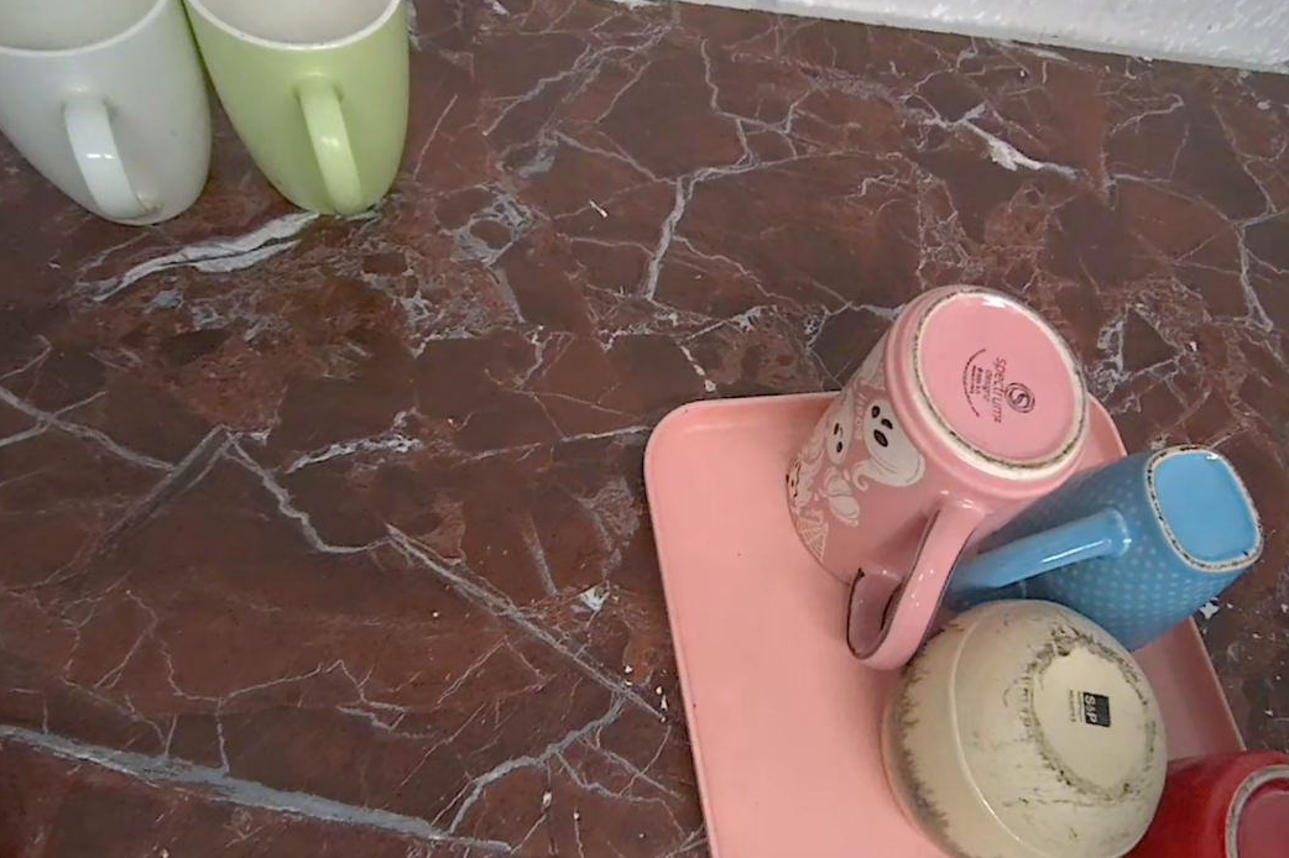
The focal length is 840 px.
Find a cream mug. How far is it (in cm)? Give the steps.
Location: (1019, 713)
Opposite edges: (946, 851), (1160, 717)
Size in pixels = √((1160 − 946)² + (851 − 717)²) = 252 px
True size ≈ 9.1 cm
Depth = focal length × true size / size in pixels = 840 × 9.1 / 252 = 30.3 cm
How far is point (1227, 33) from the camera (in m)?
0.675
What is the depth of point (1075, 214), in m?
0.543
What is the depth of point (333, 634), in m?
0.334
